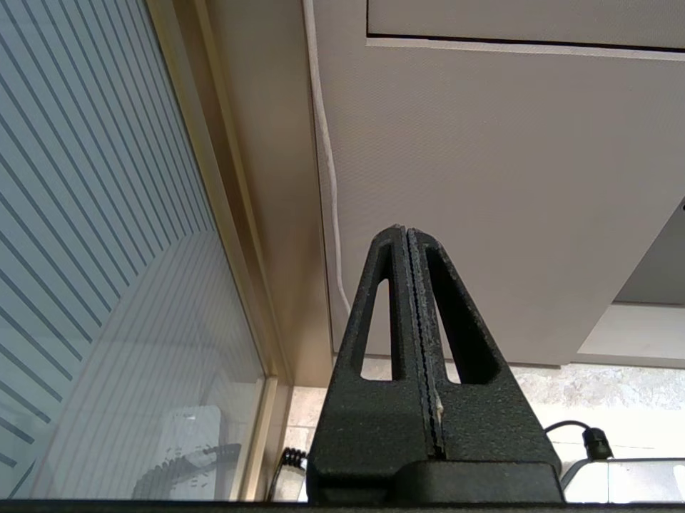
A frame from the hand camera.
Am I right that the point at (184, 380) is closer to the camera than the point at (599, 372), or not? yes
Looking at this photo, what's the depth of the point at (161, 233)? Along the camera's viewing axis, the point at (161, 233) is 32.2 cm out.
does the point at (588, 295) exceed 100 cm in distance from the camera no
I need to know if the point at (266, 159) is closer than 50 cm to the camera. yes
farther from camera: the point at (417, 58) than the point at (486, 204)? no
Give an estimate of the distance between the point at (417, 58) and the point at (486, 204). The point at (417, 58) and the point at (486, 204) are 19.4 cm apart.
